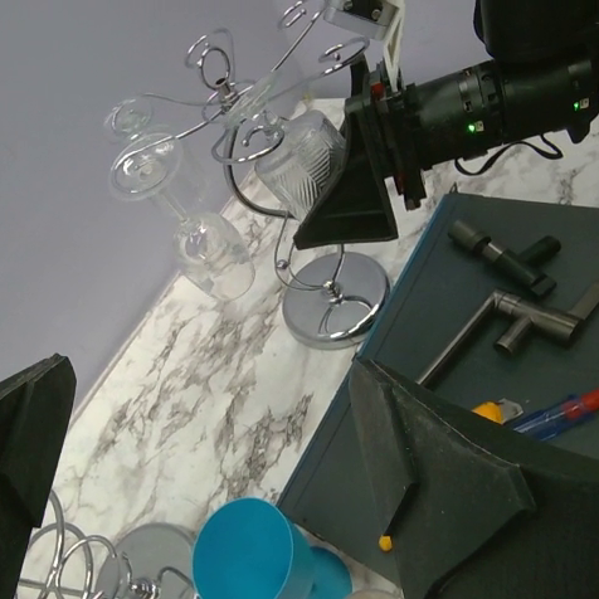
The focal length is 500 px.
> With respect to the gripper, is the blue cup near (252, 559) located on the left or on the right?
right
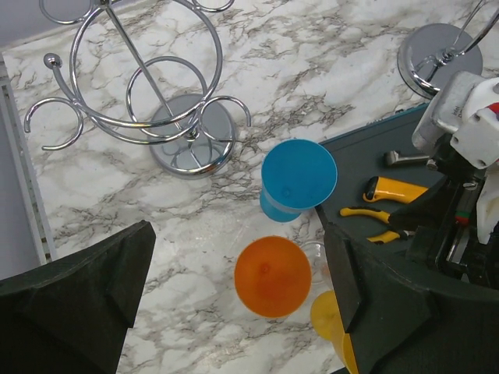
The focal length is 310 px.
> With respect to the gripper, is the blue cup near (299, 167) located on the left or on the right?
right
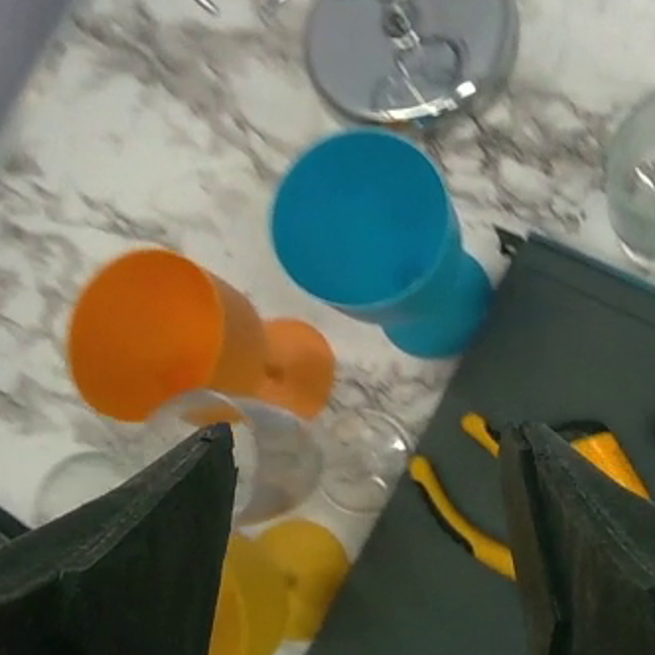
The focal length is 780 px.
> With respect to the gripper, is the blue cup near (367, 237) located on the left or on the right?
left
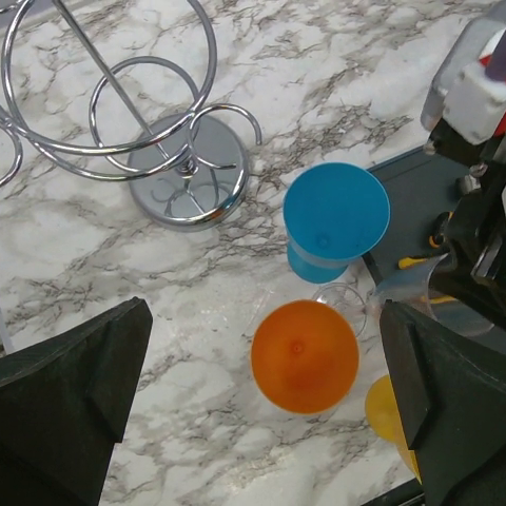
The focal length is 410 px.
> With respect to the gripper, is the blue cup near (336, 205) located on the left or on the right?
right
